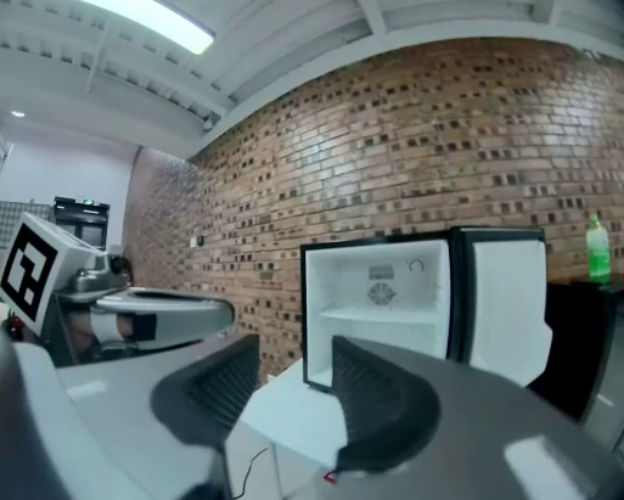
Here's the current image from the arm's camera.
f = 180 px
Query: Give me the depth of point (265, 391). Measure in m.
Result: 0.521 m
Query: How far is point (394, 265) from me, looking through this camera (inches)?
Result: 24.4 in
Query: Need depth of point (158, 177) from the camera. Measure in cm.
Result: 243.9 cm
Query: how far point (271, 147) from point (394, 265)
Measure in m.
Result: 1.104 m
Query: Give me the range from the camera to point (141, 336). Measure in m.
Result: 0.088 m
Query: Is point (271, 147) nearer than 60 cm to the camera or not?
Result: no
